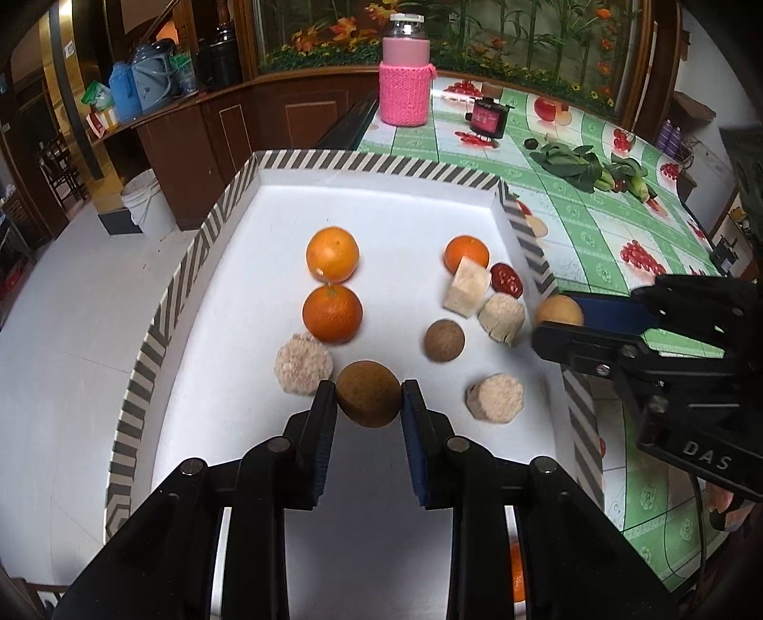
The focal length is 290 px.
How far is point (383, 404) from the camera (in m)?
0.108
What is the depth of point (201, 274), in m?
0.165
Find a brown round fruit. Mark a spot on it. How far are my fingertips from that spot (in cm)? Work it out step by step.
Where the fingertips would meet: at (366, 389), depth ≈ 13.1 cm
Brown round fruit: at (369, 395), depth ≈ 10.9 cm
Forward = object depth − fingertip depth = 10.9 − 13.1 = -2.2 cm
Right of the fingertips ≈ 0.1 cm
Down from the fingertips ≈ -0.4 cm
Distance = √(forward² + right² + down²) = √((-2.2)² + 0.1² + (-0.4)²) = 2.2 cm
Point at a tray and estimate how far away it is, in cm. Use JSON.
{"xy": [205, 395], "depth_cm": 13.8}
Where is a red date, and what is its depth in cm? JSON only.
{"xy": [504, 278], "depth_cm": 18.2}
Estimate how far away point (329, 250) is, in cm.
16.5
